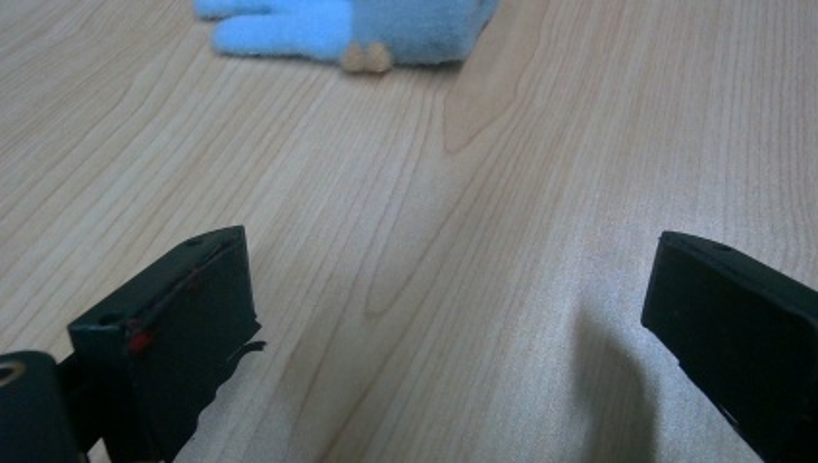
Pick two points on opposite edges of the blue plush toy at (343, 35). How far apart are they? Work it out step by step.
Physical span ≈ 10.2 cm
Edges: (215, 35), (477, 35)
Apparent span = 477 - 215 = 262 px
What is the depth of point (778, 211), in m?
0.117
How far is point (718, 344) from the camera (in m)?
0.071
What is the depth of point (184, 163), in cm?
14.0
